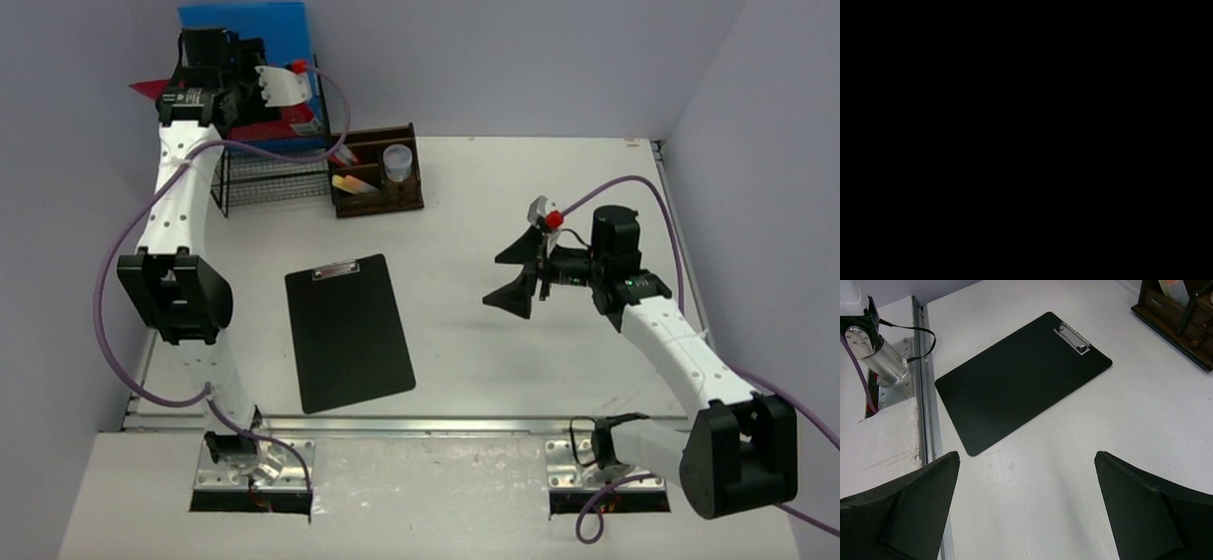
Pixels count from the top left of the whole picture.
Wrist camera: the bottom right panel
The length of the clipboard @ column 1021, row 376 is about 30.8 centimetres.
